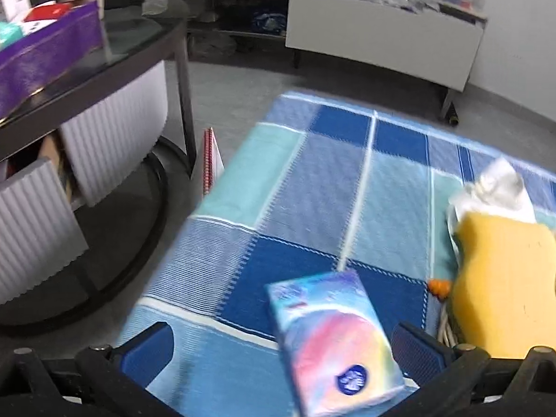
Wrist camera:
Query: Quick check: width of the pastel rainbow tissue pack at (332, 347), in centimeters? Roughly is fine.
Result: roughly 5 cm
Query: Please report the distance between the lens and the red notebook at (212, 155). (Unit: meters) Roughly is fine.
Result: roughly 0.62 m
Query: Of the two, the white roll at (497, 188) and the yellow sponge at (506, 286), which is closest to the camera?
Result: the yellow sponge
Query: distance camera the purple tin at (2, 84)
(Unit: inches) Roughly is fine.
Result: roughly 8 in
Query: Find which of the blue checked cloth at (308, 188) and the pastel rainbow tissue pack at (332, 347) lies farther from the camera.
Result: the blue checked cloth
